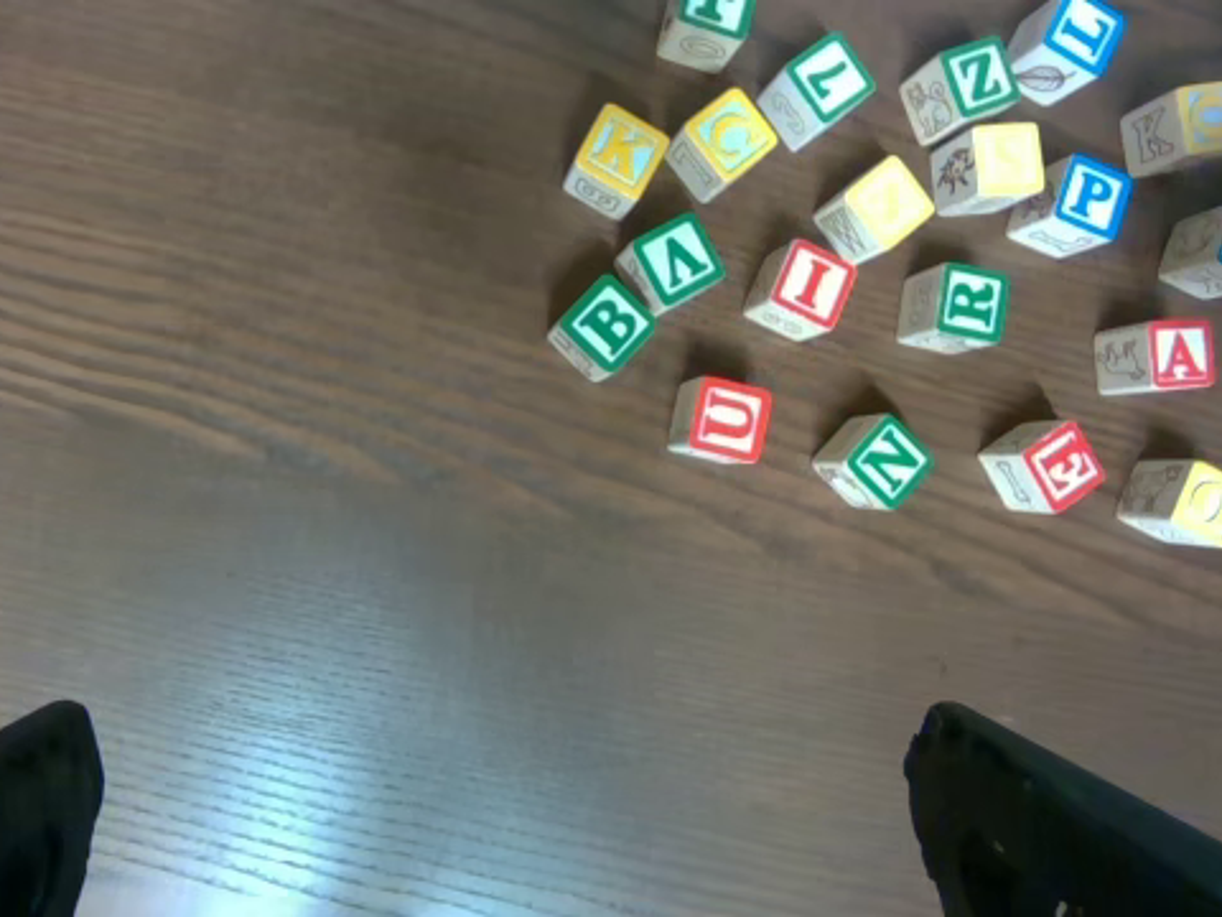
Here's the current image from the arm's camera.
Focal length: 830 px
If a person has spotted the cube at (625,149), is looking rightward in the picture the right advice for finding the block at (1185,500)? Yes
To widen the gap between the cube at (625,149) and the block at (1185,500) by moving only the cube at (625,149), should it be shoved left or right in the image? Left
